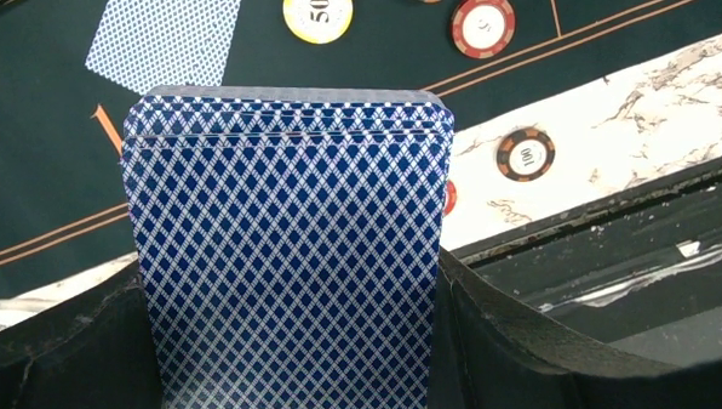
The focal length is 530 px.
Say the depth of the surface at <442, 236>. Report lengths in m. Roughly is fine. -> approx. 0.42 meters
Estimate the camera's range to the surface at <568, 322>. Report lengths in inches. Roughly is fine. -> approx. 18 inches
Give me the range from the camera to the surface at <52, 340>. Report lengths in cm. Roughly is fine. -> approx. 8 centimeters
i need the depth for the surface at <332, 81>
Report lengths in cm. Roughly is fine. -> approx. 35 centimeters
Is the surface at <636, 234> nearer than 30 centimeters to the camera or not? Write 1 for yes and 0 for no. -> 0
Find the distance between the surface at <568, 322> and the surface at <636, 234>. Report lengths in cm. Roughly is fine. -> approx. 9 centimeters
